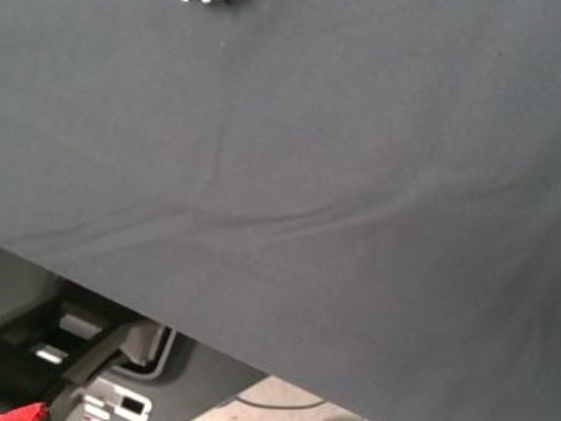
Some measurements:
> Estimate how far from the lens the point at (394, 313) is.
About 28.9 cm.
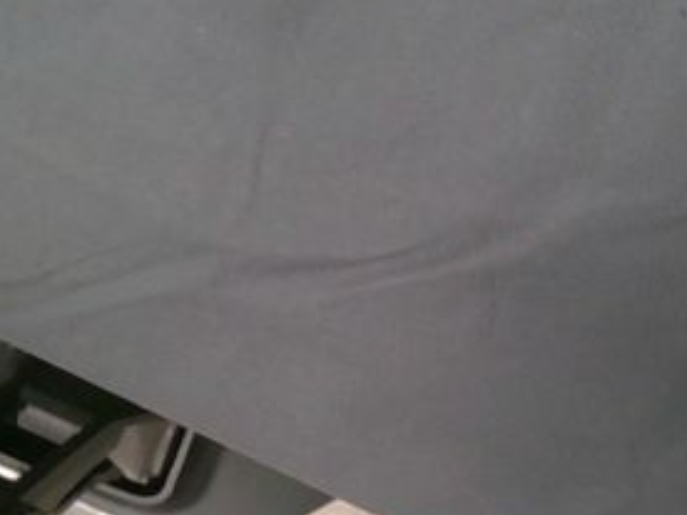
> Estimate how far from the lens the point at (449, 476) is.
About 30.6 cm.
